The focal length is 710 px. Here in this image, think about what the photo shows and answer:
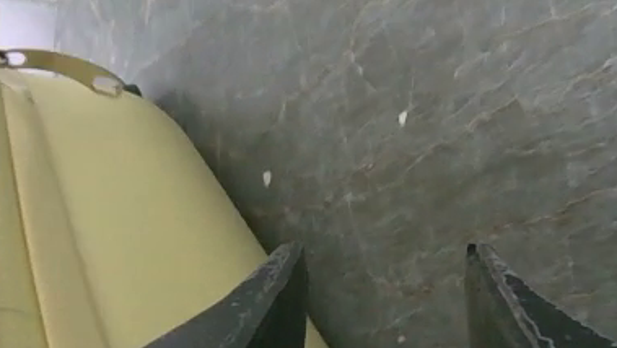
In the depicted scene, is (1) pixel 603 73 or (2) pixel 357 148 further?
(2) pixel 357 148

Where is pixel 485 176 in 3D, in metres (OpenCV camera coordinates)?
(0.052, 0.001, 0.200)

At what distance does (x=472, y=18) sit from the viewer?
0.682 ft

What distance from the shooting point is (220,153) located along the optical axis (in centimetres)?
36.0

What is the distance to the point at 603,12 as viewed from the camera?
16.8 centimetres

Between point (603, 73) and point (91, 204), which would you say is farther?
point (91, 204)

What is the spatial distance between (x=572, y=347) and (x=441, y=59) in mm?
146

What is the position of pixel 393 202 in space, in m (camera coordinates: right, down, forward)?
(0.029, 0.010, 0.238)

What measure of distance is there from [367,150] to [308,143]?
0.134 ft

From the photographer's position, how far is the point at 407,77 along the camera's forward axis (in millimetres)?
234

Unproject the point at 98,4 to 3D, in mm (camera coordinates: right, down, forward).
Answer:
(-163, -134, 576)

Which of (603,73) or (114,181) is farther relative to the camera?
(114,181)

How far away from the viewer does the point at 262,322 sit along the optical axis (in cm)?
9.8

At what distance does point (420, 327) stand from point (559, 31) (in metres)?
0.10

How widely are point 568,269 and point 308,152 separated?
0.14 meters

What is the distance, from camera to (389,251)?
238 millimetres

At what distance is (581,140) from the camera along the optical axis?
0.17m

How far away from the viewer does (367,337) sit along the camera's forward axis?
24.7 centimetres

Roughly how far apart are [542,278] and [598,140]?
1.56 inches

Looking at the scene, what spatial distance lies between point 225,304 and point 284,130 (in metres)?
0.20

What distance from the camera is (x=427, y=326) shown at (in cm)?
21.9
